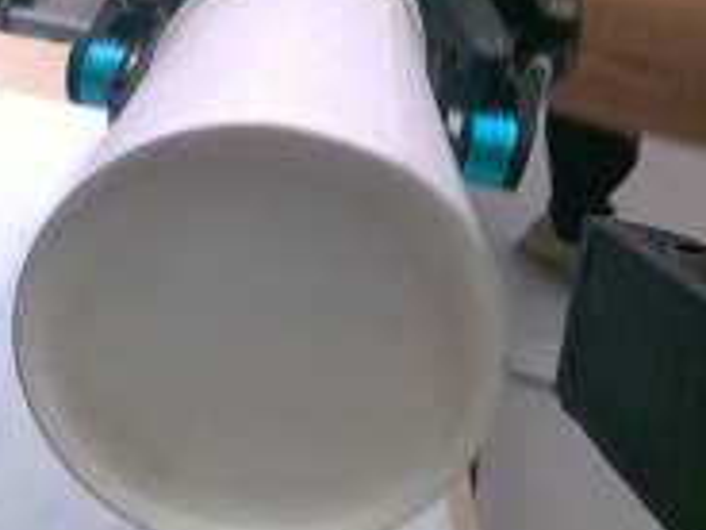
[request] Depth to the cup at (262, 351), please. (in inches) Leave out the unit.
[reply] 3.3
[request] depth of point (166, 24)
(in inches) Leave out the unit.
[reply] 7.5
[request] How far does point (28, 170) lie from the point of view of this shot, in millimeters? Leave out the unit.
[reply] 416
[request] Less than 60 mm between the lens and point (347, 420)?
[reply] no
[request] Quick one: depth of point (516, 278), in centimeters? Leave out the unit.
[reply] 155.3
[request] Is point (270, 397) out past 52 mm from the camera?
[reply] yes
